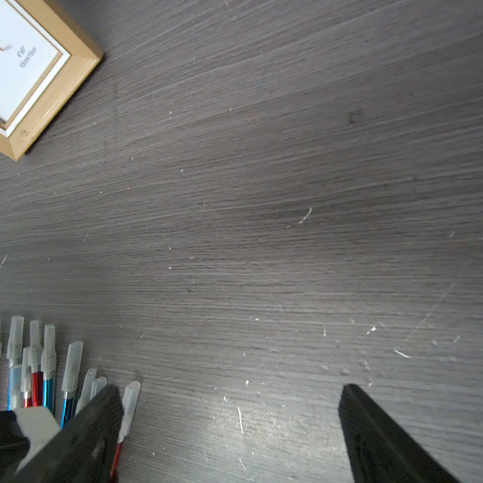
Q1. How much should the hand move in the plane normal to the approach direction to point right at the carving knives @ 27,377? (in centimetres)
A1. You'd move 20.7 cm left and 14.0 cm down.

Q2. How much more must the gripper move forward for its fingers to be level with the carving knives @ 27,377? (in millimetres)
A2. The carving knives @ 27,377 is 118 mm ahead.

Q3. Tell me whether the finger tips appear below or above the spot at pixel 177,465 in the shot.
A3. The finger tips appear above the spot at pixel 177,465 in the shot.

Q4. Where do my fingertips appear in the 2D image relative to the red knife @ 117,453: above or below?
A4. In the 2D image, the fingertips are above the red knife @ 117,453.

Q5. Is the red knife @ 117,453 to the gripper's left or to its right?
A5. Left!

